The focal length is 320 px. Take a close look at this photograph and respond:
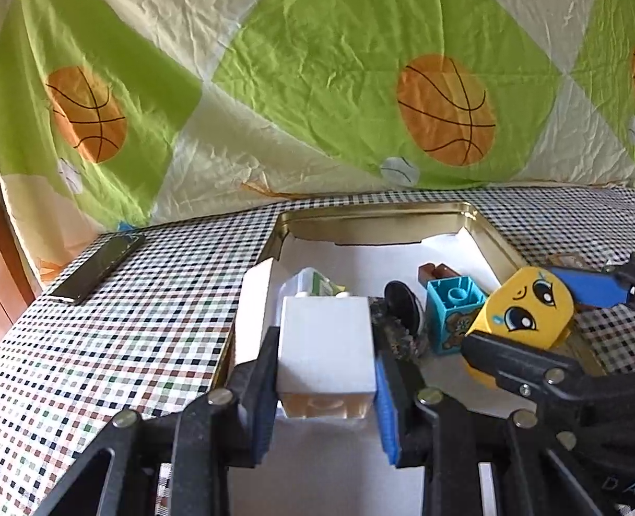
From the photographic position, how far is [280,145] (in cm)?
41.4

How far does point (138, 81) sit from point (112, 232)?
9.68 inches

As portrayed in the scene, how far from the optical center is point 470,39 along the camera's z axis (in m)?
0.323

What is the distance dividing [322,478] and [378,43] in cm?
43.2

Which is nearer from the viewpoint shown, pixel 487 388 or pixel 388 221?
pixel 487 388

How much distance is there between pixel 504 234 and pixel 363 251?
0.179m

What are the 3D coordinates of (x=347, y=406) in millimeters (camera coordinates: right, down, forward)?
(10, 50, 99)

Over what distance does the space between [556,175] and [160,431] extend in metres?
0.618

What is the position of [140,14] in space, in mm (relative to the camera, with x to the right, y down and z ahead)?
(-239, -322, 282)

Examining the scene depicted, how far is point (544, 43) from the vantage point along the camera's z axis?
31.4 centimetres

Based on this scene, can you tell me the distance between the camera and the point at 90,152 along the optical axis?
35.5 centimetres

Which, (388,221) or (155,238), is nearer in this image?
(388,221)

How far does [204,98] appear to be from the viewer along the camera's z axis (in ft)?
1.215

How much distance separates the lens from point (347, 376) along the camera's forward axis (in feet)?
0.314

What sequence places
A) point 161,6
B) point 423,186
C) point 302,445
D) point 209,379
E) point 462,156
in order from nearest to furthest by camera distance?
1. point 302,445
2. point 209,379
3. point 161,6
4. point 462,156
5. point 423,186

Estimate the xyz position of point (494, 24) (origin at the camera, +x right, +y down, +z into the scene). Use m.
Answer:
(0.248, -0.331, 0.308)

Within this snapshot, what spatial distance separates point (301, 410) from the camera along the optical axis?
102 mm

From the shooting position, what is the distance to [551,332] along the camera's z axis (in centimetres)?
11.1

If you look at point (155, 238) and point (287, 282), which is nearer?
point (287, 282)

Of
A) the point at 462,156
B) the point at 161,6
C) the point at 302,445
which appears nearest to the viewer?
the point at 302,445

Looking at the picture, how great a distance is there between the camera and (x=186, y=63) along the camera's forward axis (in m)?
0.336

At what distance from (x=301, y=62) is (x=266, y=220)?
0.708ft

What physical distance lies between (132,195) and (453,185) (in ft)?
1.574
